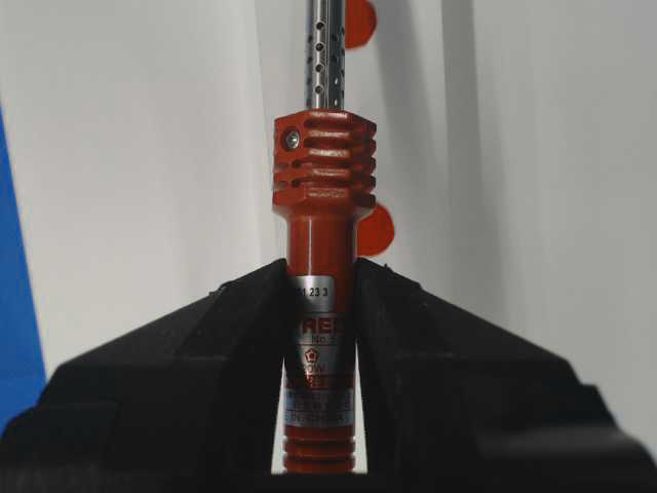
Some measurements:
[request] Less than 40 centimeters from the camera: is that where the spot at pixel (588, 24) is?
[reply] yes
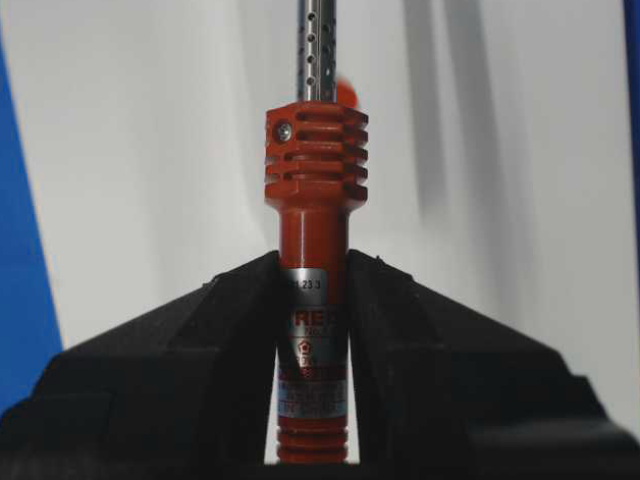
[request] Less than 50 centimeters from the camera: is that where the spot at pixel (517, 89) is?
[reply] yes
